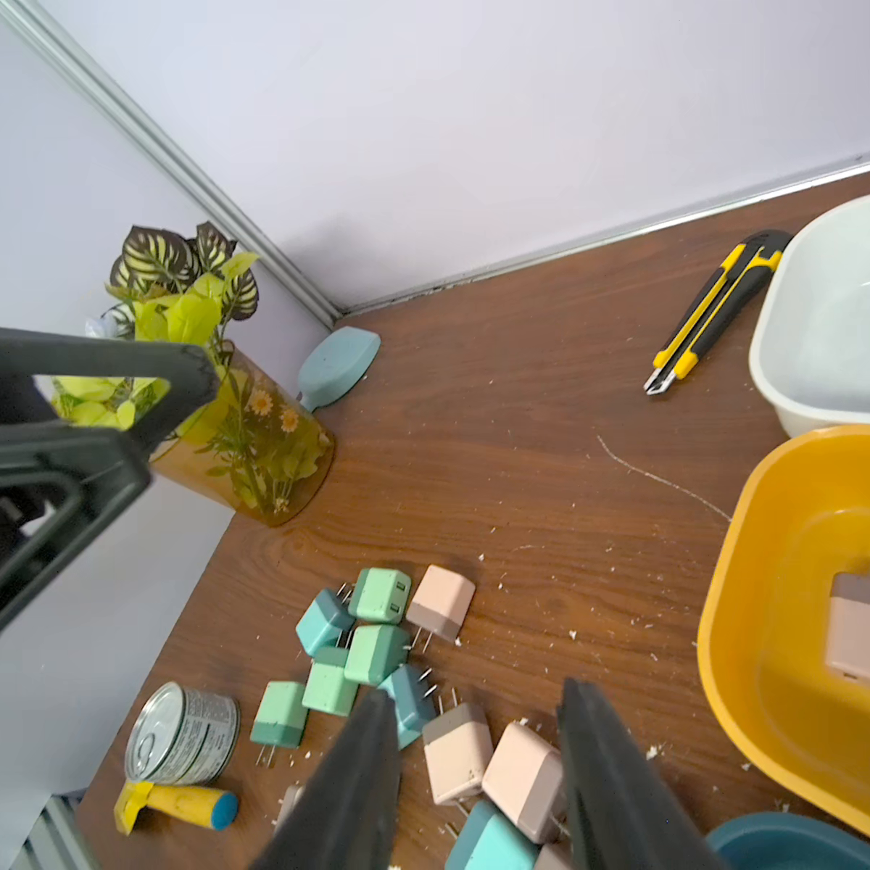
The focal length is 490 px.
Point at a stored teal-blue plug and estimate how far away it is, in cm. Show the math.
Position in the image: (325, 620)
Opposite edges: (303, 646), (341, 602)
Size in the image = √((341 − 303)² + (646 − 602)²) = 58 px
True size ≈ 5.3 cm
Depth = focal length × true size / size in the image = 490 × 5.3 / 58 = 44.8 cm
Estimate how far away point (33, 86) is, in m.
0.603
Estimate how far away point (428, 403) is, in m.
0.616
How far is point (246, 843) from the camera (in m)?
0.412
